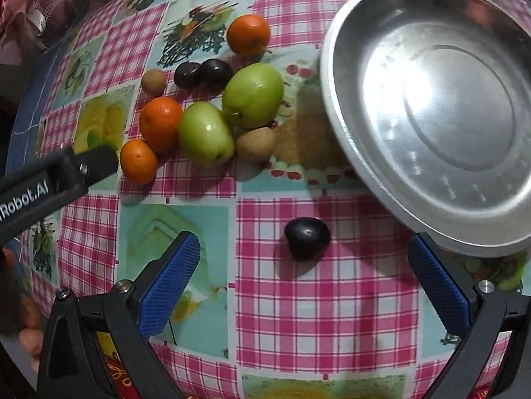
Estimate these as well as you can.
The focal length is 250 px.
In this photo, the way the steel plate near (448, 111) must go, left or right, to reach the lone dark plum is left.
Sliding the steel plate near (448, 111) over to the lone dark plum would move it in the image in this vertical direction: down.
